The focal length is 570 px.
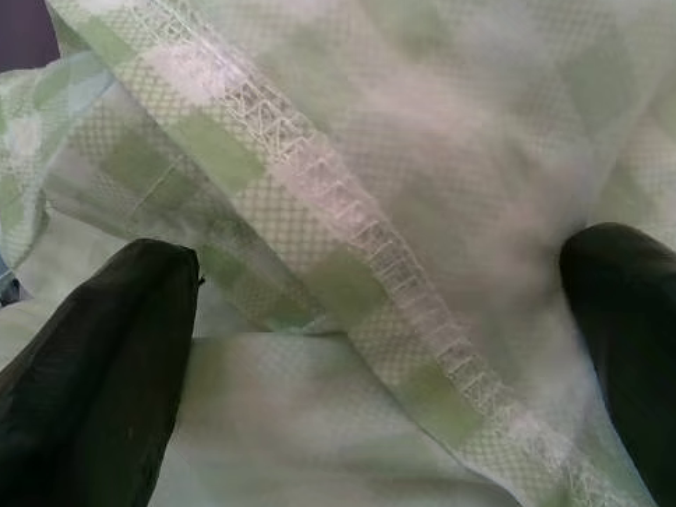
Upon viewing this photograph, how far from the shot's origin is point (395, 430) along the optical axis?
9.1 cm

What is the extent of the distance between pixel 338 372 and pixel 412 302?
0.019 meters

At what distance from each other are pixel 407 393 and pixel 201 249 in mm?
41

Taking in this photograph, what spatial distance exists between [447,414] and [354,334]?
0.020 meters

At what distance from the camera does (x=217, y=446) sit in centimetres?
9.6

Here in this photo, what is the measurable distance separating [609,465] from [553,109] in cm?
5.5

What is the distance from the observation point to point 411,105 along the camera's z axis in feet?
0.267

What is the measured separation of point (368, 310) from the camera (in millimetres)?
85

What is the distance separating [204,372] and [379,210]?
0.042 meters

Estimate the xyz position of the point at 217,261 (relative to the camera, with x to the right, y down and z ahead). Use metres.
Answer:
(-0.020, 0.001, 0.096)

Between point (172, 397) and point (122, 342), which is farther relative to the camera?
point (172, 397)

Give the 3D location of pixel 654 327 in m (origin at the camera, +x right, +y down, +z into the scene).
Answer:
(0.042, 0.010, 0.075)

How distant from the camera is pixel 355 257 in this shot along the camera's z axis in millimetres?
81

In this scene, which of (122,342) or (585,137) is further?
(585,137)

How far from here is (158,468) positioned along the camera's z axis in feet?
0.282

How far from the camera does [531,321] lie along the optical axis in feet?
0.301

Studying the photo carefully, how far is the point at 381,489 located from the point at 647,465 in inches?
1.54

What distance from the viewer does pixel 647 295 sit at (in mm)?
77

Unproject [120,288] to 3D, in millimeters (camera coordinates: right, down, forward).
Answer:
(-31, 5, 81)

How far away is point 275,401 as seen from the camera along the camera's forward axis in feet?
0.313
